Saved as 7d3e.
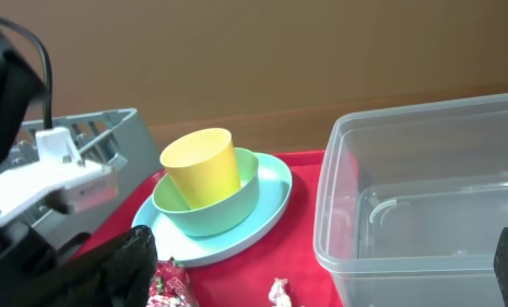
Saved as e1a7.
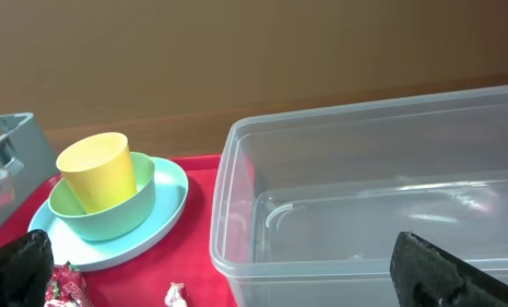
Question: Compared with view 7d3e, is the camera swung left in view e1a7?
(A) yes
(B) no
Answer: B

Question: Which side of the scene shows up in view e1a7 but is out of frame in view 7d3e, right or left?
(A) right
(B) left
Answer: A

